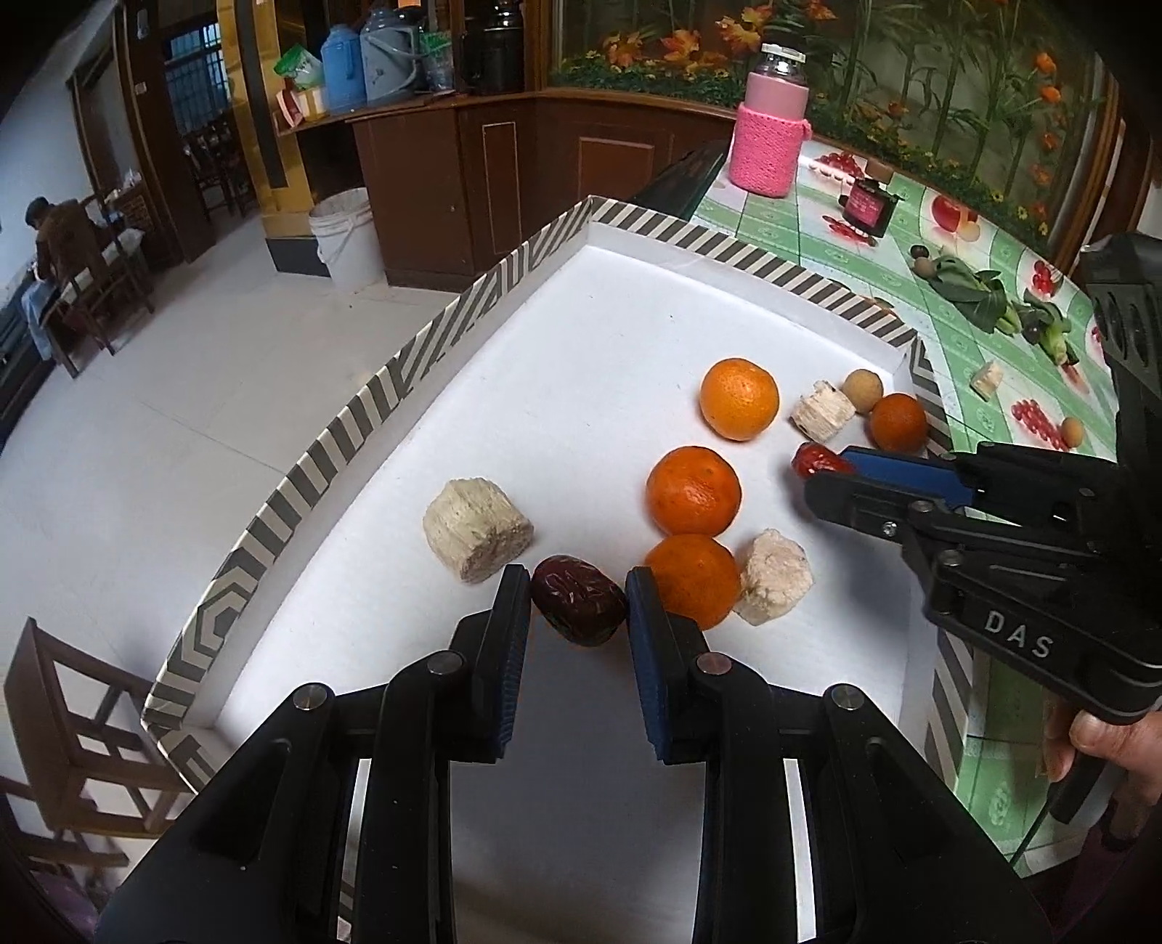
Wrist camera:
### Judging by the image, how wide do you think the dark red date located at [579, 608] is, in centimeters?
2.8 centimeters

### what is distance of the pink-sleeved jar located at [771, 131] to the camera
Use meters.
0.334 meters

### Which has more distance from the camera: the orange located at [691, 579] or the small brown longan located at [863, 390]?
the small brown longan

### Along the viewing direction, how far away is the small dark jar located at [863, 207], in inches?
14.3 inches

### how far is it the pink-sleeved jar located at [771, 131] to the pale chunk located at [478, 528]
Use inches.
19.3 inches

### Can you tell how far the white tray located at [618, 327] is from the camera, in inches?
8.6 inches

